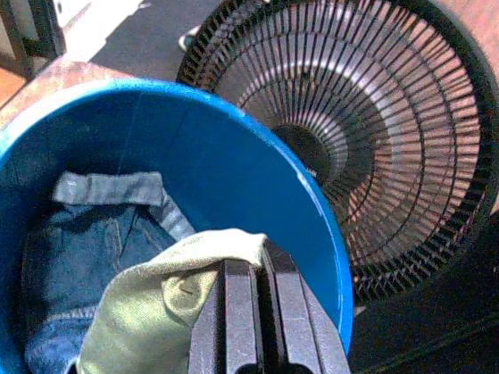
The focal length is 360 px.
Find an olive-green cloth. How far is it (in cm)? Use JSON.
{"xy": [151, 337], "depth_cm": 12.1}
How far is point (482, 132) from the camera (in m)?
0.289
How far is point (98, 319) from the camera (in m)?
0.130
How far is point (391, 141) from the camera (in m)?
0.341
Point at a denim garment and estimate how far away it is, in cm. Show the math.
Position in the image: (94, 252)
Opposite edges: (27, 365), (146, 172)
Apparent size = sqrt((146 - 27)**2 + (365 - 172)**2) = 227 px
True size ~ 22.2 cm
Depth = focal length * true size / apparent size = 360 * 22.2 / 227 = 35.2 cm
